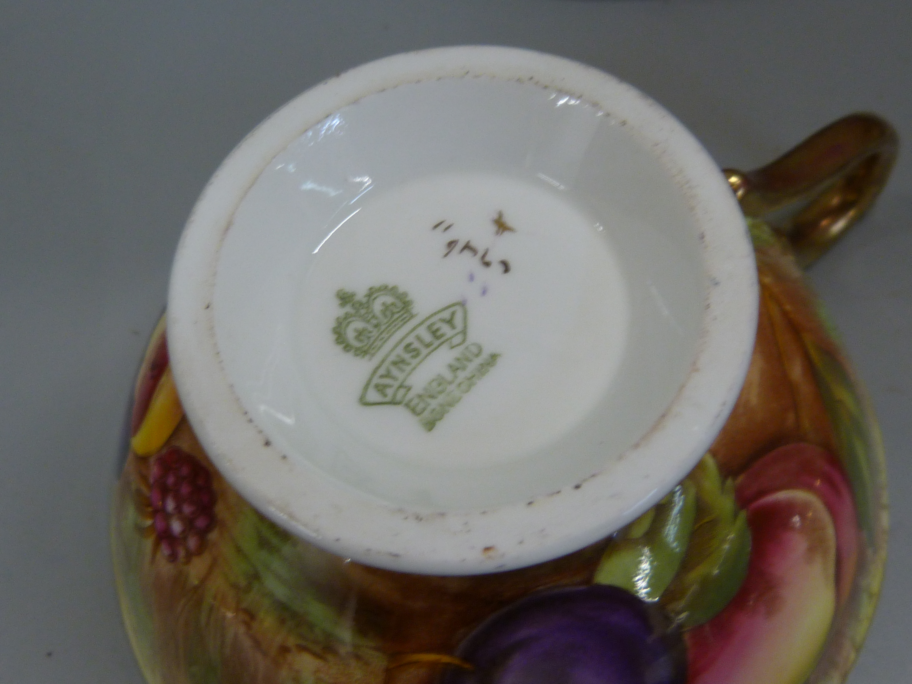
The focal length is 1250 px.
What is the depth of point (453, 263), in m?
0.101
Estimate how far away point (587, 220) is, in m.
0.103
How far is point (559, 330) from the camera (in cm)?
9.7
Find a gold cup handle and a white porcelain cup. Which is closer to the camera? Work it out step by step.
Gold cup handle: at (820, 183), depth ≈ 11.9 cm
White porcelain cup: at (464, 311), depth ≈ 9.9 cm
Depths: 9.9 < 11.9
Closer to the camera: white porcelain cup
